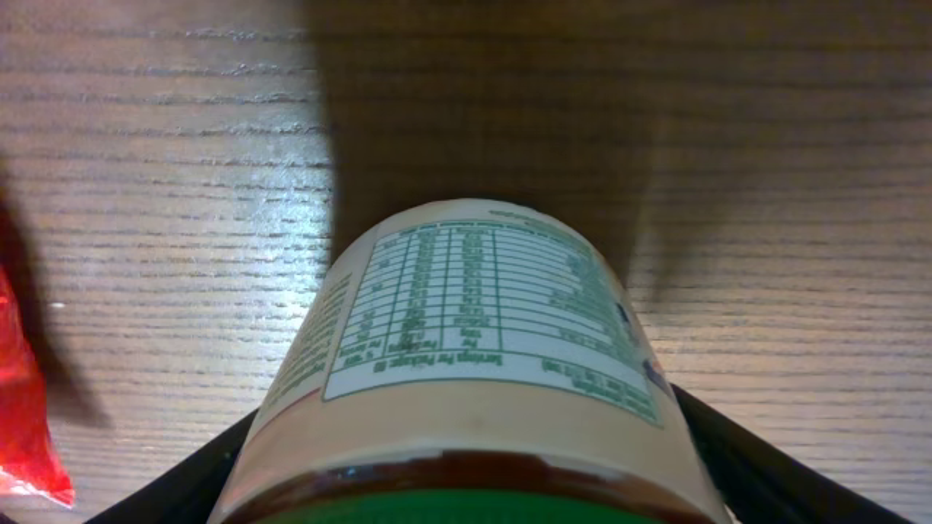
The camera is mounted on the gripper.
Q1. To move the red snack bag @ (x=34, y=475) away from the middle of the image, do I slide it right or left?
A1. left

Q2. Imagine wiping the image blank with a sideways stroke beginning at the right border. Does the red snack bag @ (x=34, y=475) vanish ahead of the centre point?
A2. no

